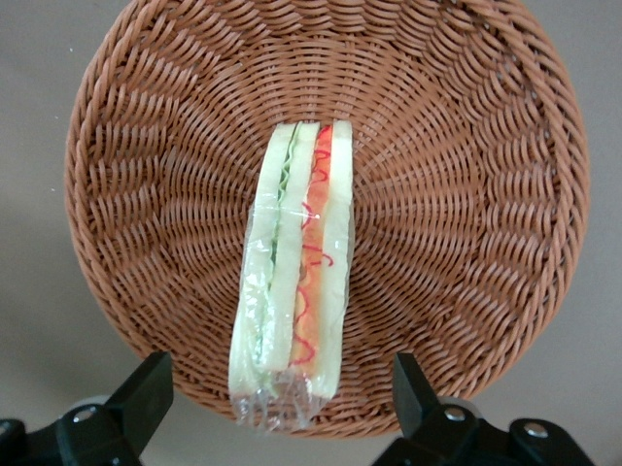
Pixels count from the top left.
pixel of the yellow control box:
yellow control box not visible
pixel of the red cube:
red cube not visible
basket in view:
yes
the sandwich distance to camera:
175 mm
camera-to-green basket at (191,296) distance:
not visible
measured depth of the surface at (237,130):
250 mm
